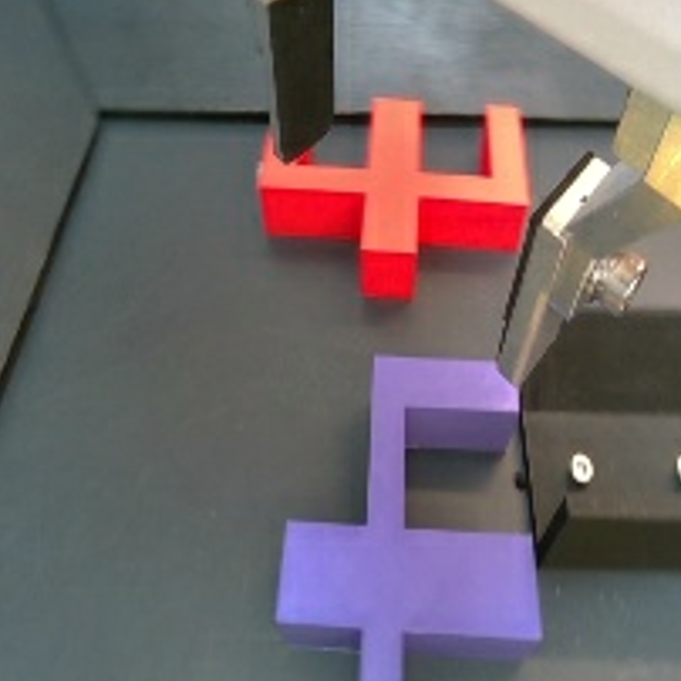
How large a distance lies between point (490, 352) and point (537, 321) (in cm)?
16.8

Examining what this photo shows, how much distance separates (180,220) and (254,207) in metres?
0.047

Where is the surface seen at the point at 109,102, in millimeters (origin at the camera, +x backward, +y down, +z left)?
(-384, -128, 165)

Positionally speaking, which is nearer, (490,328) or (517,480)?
(517,480)

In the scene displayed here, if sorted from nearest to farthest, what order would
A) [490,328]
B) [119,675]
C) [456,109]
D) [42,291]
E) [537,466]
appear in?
[119,675] → [537,466] → [490,328] → [42,291] → [456,109]

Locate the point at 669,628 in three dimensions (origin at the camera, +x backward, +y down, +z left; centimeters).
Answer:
(-22.0, 9.4, -14.2)

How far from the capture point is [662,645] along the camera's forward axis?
0.217 metres

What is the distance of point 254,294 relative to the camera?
1.023 ft

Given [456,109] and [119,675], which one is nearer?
[119,675]

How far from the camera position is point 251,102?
37.6 centimetres

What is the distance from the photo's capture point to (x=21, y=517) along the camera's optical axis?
259 millimetres

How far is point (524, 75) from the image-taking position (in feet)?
1.170

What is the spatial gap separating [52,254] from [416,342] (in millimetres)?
227

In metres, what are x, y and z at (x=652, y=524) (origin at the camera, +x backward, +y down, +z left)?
(-0.196, 0.053, -0.120)

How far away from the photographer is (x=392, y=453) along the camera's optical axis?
230 millimetres

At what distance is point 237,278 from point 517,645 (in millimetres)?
210

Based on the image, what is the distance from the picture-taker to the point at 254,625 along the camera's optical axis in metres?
0.231

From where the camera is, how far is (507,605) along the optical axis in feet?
0.654

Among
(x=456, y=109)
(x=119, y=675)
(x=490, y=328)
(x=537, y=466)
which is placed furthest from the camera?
(x=456, y=109)

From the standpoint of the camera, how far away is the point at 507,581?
8.00 inches

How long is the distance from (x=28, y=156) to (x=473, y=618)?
0.321 meters

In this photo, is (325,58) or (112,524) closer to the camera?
(325,58)

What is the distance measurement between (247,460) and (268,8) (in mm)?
168
